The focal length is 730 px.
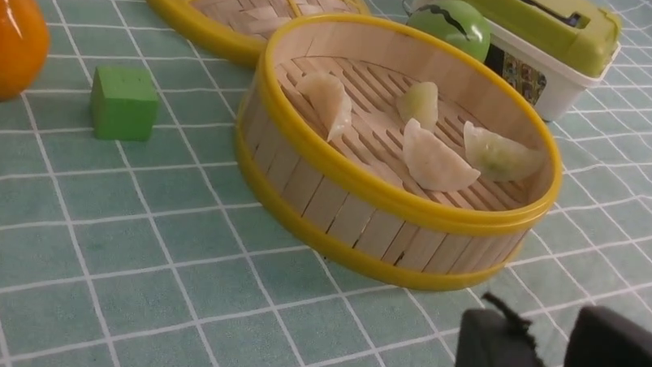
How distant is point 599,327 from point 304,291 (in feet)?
1.123

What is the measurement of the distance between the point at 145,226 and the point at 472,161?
0.244 metres

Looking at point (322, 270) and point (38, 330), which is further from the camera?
point (322, 270)

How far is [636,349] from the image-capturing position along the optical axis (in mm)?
106

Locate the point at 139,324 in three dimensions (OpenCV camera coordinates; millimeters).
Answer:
(-98, 74, 379)

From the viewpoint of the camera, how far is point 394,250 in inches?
17.74

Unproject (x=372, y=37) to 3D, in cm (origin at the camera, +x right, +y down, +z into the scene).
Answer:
(3.7, -11.8, 59.7)

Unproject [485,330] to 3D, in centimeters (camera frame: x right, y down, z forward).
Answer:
(2.3, 2.1, 10.9)

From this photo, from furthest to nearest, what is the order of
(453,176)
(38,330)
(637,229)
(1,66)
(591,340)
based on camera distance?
(637,229) > (453,176) > (1,66) > (38,330) > (591,340)

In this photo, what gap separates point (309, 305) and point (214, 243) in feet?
0.226

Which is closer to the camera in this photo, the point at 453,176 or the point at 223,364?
the point at 223,364

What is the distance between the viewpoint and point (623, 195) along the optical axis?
0.722 m

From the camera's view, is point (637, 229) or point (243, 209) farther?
point (637, 229)

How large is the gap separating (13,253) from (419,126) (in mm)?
283

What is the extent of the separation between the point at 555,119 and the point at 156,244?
0.508 meters

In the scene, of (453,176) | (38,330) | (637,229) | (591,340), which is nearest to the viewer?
(591,340)

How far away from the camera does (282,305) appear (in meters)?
0.430

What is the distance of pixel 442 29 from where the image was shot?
64.9 cm

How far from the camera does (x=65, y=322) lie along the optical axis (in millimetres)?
361

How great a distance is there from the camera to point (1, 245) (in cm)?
37.8

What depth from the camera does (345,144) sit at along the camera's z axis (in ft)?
1.695

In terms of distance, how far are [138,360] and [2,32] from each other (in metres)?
0.210

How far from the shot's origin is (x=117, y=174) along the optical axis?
0.454m
